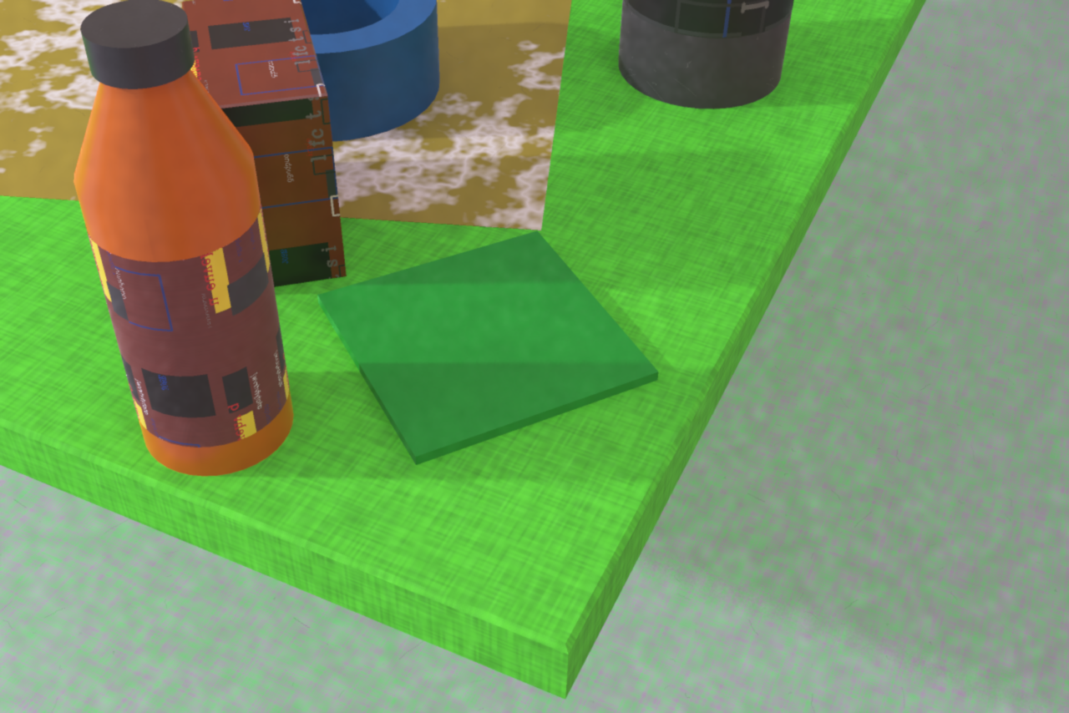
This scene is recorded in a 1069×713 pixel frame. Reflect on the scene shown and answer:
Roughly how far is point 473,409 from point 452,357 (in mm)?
30

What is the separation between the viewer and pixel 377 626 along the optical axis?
113.0 cm

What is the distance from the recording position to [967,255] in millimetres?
1561

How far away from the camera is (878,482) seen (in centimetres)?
127.4

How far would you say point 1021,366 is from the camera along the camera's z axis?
1410 mm

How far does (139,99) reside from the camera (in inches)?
14.24

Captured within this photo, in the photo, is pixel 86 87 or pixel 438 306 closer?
pixel 438 306

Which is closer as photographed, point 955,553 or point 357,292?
point 357,292

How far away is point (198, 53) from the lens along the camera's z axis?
1.627 feet

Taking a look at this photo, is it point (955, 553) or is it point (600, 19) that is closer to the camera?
point (600, 19)

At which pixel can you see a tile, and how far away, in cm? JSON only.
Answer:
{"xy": [482, 344], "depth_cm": 49.7}

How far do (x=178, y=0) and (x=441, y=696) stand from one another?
0.627 metres

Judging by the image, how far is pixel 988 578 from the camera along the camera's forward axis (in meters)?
1.184

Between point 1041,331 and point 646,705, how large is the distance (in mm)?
706

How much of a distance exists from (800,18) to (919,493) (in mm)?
680

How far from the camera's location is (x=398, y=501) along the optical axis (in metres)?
0.441

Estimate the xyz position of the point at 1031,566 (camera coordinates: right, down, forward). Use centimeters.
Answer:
(47.7, 20.1, 119.6)

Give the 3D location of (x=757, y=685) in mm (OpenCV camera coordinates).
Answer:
(196, 288, 1092)
